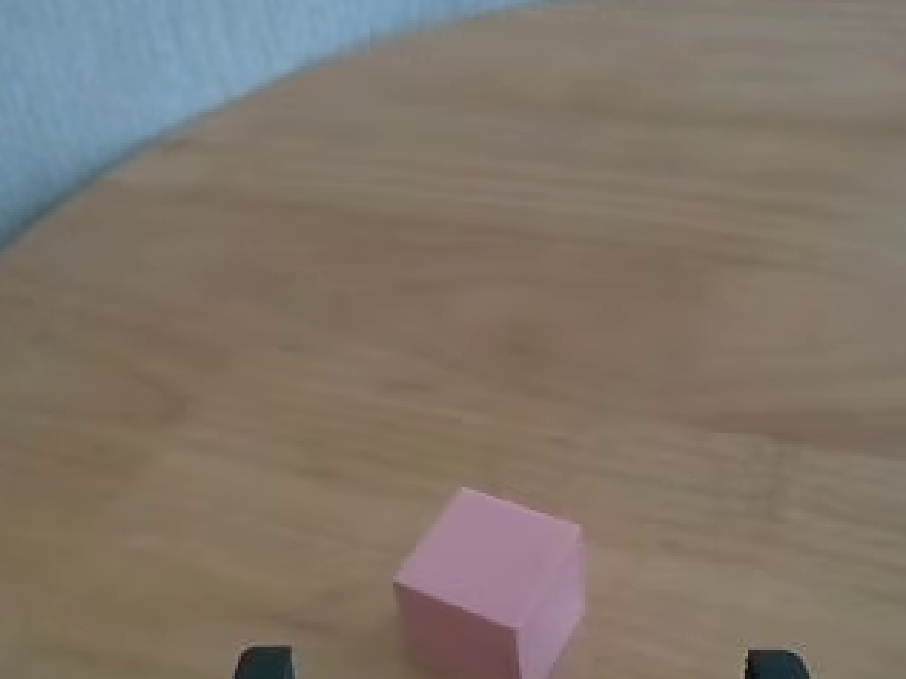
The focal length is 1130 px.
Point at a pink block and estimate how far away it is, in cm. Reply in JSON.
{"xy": [491, 597], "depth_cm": 22.9}
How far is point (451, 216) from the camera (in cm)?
39.0
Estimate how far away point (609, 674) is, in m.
0.248
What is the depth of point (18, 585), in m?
0.285
